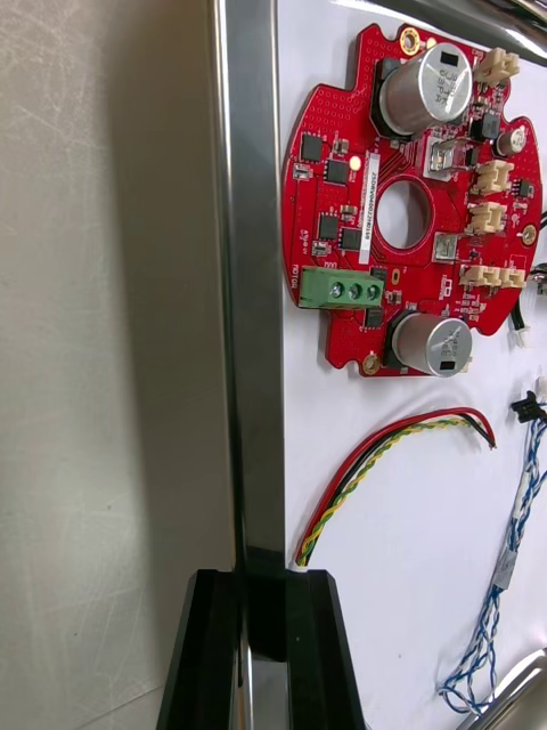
Prompt: Can you tell if the spot at pixel [487, 157] is more than 36 centimetres away from the camera?
Response: no

Prompt: The spot at pixel [137, 726]: how much farther than the spot at pixel [163, 301]? Answer in centimeters. Answer in a sentence.
Response: I'd say 2.4 centimetres.

Prompt: What's the camera's distance to the spot at pixel [27, 333]? Answer in centimeters. Answer in a sentence.
Response: The spot at pixel [27, 333] sits about 9.8 centimetres away.

Prompt: How far from the spot at pixel [137, 726] is the spot at pixel [194, 373]? Answer in centimeters. Tell me briefly.
Response: About 11.1 centimetres.

Prompt: Please report the distance between the lens and the spot at pixel [194, 373]. Answer in centimeters. Tell me briefly.
Response: Roughly 12.1 centimetres.

Prompt: Camera distance of the spot at pixel [182, 367]? Answer in centimeters. Answer in a sentence.
Response: I'd say 11.9 centimetres.

